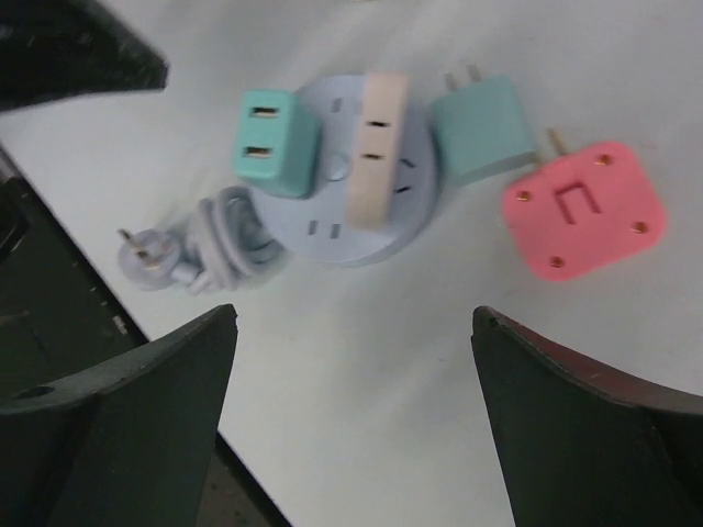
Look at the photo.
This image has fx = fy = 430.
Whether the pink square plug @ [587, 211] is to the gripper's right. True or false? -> true
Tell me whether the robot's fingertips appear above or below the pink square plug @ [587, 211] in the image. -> The robot's fingertips appear below the pink square plug @ [587, 211] in the image.
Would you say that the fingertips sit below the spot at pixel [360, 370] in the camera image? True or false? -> False.
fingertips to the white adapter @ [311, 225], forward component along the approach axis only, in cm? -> 7.7 cm or so.
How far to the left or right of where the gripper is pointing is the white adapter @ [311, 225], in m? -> Around 0.022 m left.
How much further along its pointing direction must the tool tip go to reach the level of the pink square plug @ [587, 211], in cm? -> Roughly 6.7 cm.
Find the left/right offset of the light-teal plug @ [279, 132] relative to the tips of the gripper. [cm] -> About 3.2 cm left.
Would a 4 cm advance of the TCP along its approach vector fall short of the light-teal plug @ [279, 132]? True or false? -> true
